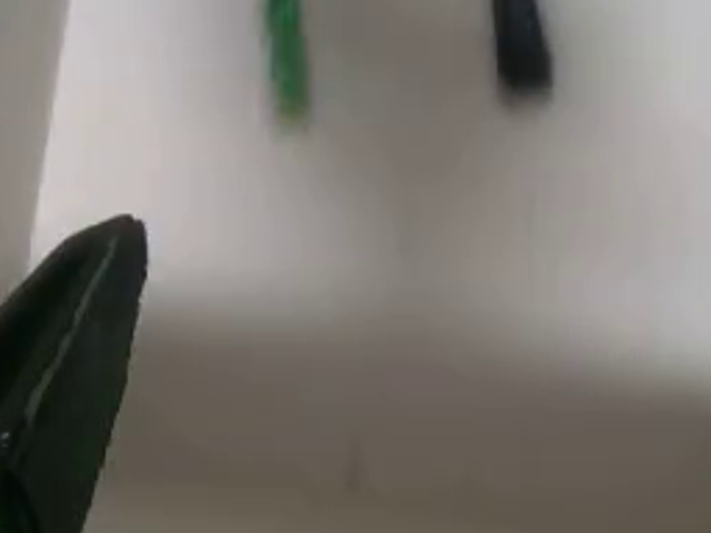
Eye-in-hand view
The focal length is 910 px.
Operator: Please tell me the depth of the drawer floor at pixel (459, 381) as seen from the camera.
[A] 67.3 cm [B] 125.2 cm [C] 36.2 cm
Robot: C
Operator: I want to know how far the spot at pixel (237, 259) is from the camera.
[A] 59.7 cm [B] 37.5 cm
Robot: B
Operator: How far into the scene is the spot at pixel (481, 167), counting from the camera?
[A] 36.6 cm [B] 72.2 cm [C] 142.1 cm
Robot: A
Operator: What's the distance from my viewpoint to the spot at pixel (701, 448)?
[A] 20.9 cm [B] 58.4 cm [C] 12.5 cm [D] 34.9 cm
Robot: D
